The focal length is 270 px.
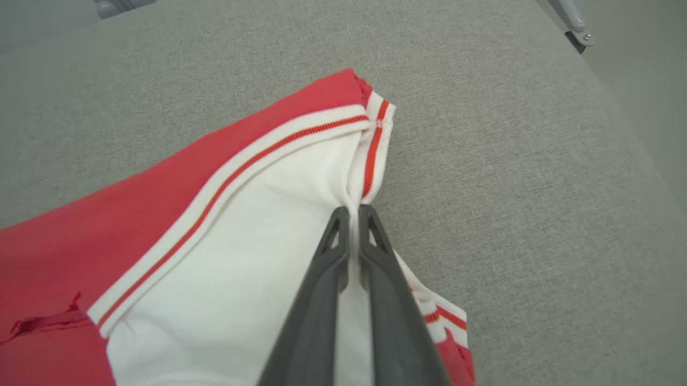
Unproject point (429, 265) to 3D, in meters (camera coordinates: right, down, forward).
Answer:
(0.052, 0.044, 0.160)

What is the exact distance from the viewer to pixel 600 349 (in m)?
0.144

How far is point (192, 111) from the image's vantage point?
19.7 centimetres

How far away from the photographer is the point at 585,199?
172 millimetres

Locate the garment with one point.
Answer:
[242, 230]

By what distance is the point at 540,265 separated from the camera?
15.9cm

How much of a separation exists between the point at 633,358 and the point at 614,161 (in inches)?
5.01

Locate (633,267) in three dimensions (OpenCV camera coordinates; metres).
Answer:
(0.181, 0.047, 0.157)

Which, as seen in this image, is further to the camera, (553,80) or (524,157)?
(553,80)

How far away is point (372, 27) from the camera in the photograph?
22.5cm

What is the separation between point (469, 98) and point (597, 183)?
0.104 metres

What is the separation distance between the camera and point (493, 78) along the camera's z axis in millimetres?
206

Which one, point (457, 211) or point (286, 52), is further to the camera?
point (286, 52)

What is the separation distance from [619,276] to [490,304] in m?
0.085

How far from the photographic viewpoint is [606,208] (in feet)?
0.557

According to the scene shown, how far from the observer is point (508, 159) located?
0.598 feet

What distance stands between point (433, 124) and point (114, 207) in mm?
223

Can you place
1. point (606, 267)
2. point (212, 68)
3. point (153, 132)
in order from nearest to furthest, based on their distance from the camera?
point (606, 267), point (153, 132), point (212, 68)
